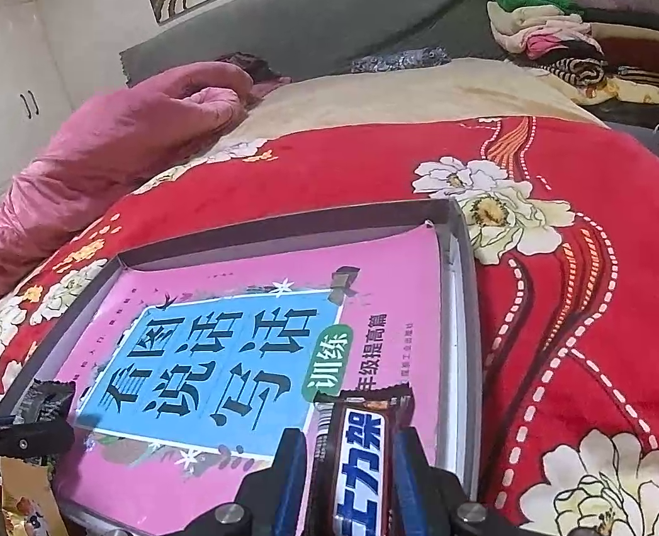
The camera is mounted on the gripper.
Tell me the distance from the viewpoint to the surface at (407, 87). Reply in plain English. Looks like 94.4 cm.
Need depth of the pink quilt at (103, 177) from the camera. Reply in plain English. I'd estimate 70.2 cm.
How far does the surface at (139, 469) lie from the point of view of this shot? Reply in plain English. Depth: 15.8 cm.
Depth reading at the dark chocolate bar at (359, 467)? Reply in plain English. Depth: 11.1 cm.
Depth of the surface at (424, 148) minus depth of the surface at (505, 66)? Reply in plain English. -71.0 cm.
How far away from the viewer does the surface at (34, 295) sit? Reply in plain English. Roughly 37.6 cm.
